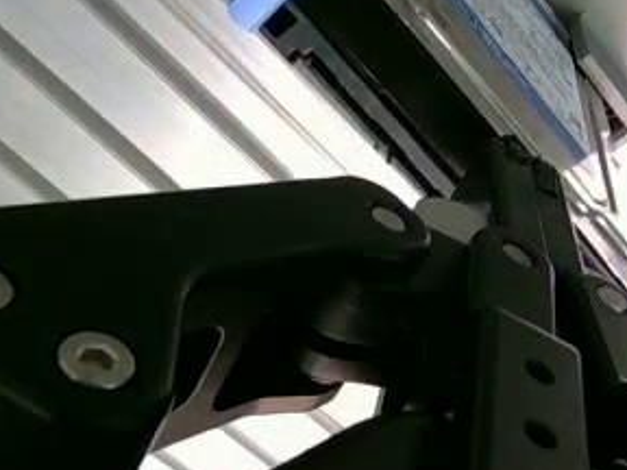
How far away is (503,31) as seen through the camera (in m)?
0.20

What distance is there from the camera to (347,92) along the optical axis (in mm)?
160

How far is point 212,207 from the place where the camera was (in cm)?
10.4

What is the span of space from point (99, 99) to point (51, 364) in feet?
0.92

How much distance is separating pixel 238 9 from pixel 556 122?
0.275 ft

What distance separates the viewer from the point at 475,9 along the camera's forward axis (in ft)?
0.63

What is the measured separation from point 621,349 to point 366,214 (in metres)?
0.04

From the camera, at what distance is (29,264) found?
3.45 inches

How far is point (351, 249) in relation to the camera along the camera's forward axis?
0.11 metres

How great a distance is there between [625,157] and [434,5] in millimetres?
183

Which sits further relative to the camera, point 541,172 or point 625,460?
point 541,172

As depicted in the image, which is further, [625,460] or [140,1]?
[140,1]

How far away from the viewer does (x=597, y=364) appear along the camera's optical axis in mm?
105

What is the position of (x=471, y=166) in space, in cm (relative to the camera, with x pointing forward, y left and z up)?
(16.0, -3.0, 1.3)

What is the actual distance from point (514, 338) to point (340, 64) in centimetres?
7.8

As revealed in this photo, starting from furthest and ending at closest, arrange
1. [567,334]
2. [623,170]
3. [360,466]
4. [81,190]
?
[81,190] → [623,170] → [567,334] → [360,466]

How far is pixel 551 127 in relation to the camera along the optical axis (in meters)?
0.19

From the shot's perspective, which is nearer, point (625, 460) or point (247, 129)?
point (625, 460)

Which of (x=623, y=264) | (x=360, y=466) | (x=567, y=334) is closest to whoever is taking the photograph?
(x=360, y=466)

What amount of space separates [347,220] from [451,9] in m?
0.08

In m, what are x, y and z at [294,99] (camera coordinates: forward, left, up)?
(0.332, 0.006, 0.051)

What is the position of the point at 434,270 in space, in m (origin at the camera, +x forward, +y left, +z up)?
(0.114, -0.016, -0.005)

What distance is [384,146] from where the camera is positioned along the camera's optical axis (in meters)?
0.16
